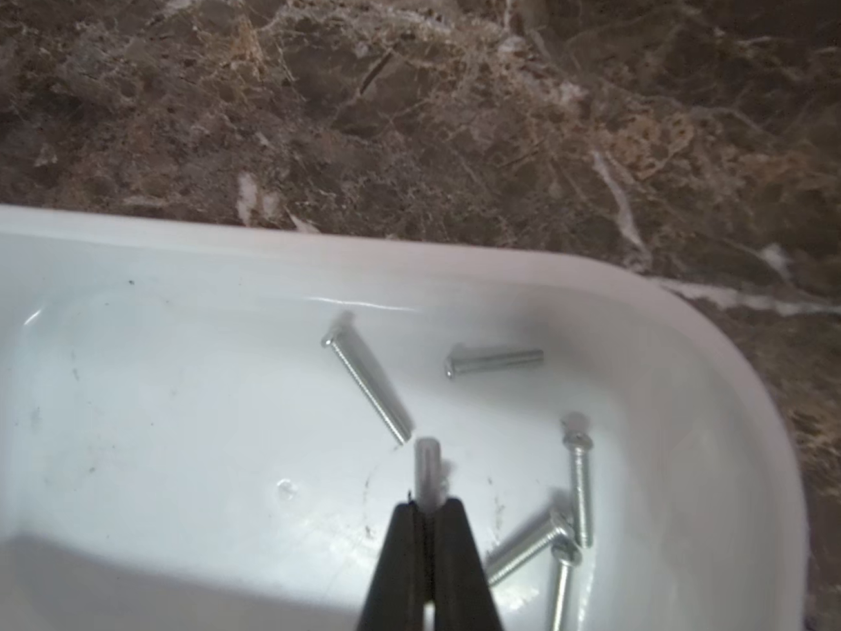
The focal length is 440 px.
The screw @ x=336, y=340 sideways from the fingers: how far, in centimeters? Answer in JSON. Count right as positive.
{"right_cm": -3}

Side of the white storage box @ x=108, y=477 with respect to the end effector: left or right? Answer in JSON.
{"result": "left"}

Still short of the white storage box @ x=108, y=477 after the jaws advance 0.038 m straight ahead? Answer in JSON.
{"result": true}

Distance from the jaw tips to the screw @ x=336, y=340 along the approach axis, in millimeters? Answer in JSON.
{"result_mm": 66}

